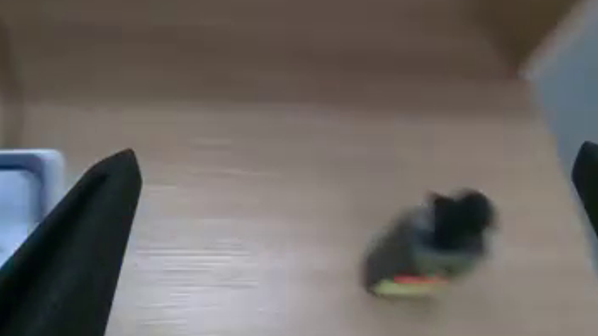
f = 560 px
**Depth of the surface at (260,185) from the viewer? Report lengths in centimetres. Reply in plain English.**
The camera is separated from the surface at (260,185) by 49.4 centimetres.

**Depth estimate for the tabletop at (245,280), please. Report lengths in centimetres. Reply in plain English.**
Seen from the camera, the tabletop at (245,280) lies at a depth of 45.0 centimetres.

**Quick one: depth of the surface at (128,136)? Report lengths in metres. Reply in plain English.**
The surface at (128,136) lies at roughly 0.480 metres from the camera.

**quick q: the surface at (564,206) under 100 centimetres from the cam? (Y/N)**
Y

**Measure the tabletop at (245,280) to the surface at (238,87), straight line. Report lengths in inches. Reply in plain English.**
The distance from the tabletop at (245,280) to the surface at (238,87) is 7.5 inches.

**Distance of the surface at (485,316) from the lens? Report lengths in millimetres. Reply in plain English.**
The surface at (485,316) appears at a camera distance of 492 millimetres.

